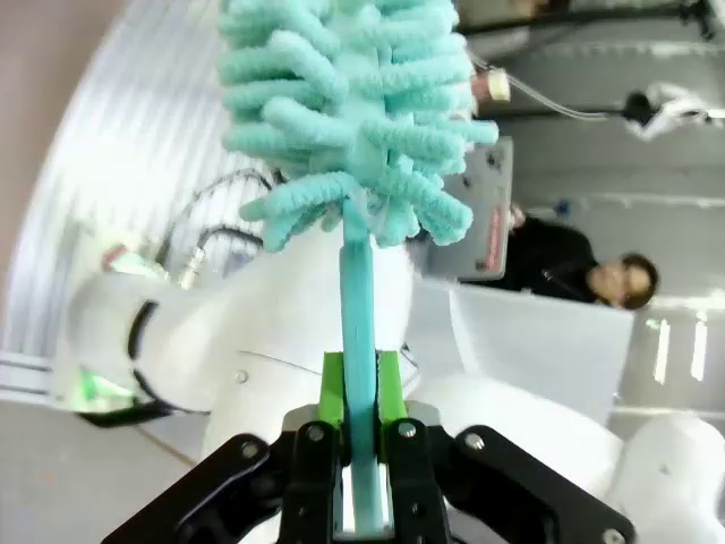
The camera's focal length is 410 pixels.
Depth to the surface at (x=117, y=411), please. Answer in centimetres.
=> It's 44.2 centimetres away.
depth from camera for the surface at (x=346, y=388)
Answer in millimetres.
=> 125 millimetres, roughly.
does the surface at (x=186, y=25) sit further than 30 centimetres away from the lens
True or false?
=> True
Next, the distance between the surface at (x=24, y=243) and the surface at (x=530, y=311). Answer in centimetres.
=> approx 63.9 centimetres
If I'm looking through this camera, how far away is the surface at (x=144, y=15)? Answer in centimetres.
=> 45.6 centimetres.
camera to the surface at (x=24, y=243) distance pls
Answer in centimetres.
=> The camera is 36.7 centimetres from the surface at (x=24, y=243).
